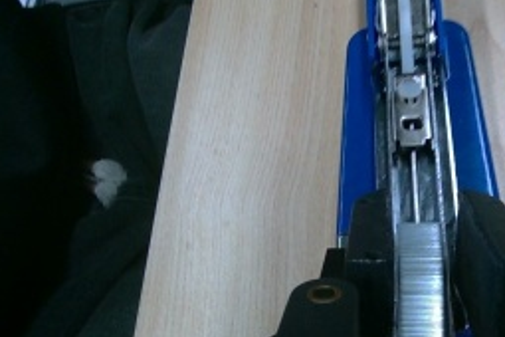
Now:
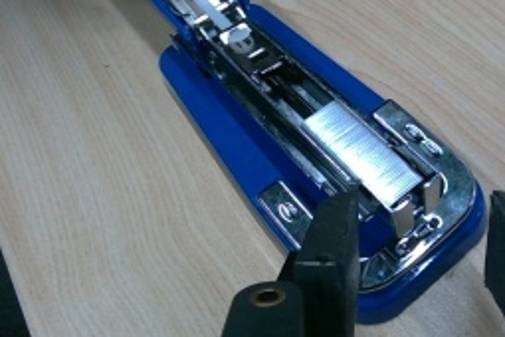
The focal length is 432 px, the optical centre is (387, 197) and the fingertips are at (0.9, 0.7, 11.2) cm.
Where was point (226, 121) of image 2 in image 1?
[364, 136]
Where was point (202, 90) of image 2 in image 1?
[364, 94]
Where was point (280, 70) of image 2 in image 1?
[418, 148]
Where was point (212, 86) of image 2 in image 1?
[371, 96]
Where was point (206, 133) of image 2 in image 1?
[344, 138]
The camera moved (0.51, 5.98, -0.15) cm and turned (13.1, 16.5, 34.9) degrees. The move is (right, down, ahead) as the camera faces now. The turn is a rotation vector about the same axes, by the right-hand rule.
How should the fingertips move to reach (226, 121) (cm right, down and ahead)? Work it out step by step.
Match in image 1: (364, 136)
Lens distortion: small
With the camera's turn undone = (364, 136) rotated by (-13.1, -16.5, -34.9) degrees = (238, 294)
Disparity in y = 294 - 121 = 173 px
Pixels from centre = 294 - 197 = 97 px
Depth = (focal length * move down - pixels from centre * move ahead) / disparity = (432 * 5.98 - 97 * (-0.15)) / 173 = (2583.36 - (-14.55)) / 173 = 2597.91 / 173 = 15.0 cm
Right of the camera = (x - centre x) * depth / focal length = (226 - 387) * 15.0 / 432 = -5.6 cm
Down from the camera = (y - centre y) * depth / focal length = (121 - 197) * 15.0 / 432 = -2.6 cm
From the fingertips = (right, down, depth) - fingertips = (-5.6, -2.6, 15.0) - (0.9, 0.7, 11.2) = (-6.5, -3.3, 3.8) cm
Would the fingertips close on that exact spot? no
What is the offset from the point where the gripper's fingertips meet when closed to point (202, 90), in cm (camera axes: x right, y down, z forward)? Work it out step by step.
Match in image 1: (364, 94)
Lens distortion: small
With the camera's turn undone = (364, 94) rotated by (-13.1, -16.5, -34.9) degrees = (214, 257)
Disparity in y = 257 - 90 = 167 px
Pixels from centre = 257 - 197 = 60 px
Depth = (focal length * move down - pixels from centre * move ahead) / disparity = (432 * 5.98 - 60 * (-0.15)) / 167 = (2583.36 - (-9)) / 167 = 2592.36 / 167 = 15.5 cm
Right of the camera = (x - centre x) * depth / focal length = (202 - 387) * 15.5 / 432 = -6.6 cm
Down from the camera = (y - centre y) * depth / focal length = (90 - 197) * 15.5 / 432 = -3.8 cm
From the fingertips = (right, down, depth) - fingertips = (-6.6, -3.8, 15.5) - (0.9, 0.7, 11.2) = (-7.5, -4.5, 4.3) cm
Would the fingertips close on that exact spot? no
